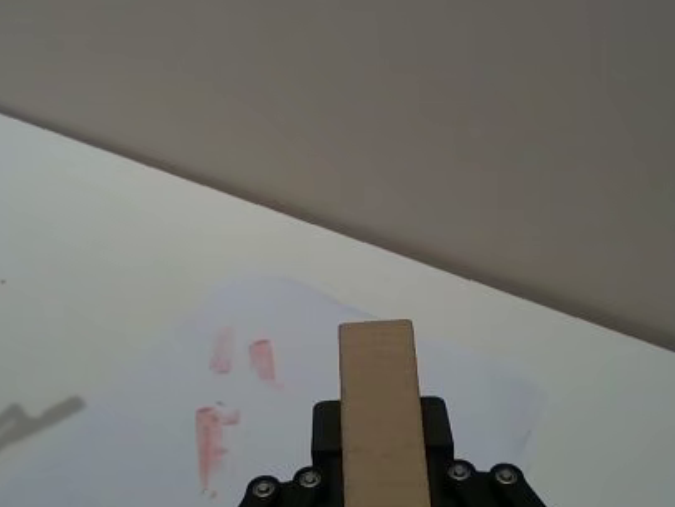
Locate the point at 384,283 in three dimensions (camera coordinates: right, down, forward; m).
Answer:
(0.030, 0.019, 0.415)

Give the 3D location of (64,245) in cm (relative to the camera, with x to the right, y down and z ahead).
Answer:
(-18.3, -0.6, 44.6)

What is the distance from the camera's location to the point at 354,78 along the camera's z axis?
39.9cm

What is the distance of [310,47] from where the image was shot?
1.323 ft

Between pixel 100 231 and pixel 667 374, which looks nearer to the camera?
pixel 667 374

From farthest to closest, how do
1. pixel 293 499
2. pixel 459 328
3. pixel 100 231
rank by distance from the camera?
pixel 100 231
pixel 459 328
pixel 293 499

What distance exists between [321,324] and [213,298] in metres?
0.071

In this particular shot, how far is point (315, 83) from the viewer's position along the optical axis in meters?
0.416

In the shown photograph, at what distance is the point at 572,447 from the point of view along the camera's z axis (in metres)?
0.328

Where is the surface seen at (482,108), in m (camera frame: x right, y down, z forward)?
(0.083, -0.082, 0.368)

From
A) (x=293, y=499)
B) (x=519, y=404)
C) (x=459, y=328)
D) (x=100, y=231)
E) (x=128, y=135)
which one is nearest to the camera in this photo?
(x=293, y=499)

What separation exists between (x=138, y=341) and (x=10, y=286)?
0.334 feet

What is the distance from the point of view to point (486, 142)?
377 millimetres

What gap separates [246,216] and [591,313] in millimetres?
240

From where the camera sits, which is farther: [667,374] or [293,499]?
[667,374]

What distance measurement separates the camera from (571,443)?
329 mm

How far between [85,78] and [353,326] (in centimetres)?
44.2

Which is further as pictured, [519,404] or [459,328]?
[459,328]

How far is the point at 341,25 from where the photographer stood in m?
0.385

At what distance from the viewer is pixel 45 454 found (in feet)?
1.106

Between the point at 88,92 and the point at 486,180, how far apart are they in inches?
12.99

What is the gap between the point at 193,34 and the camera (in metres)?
0.444

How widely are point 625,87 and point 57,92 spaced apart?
1.445ft
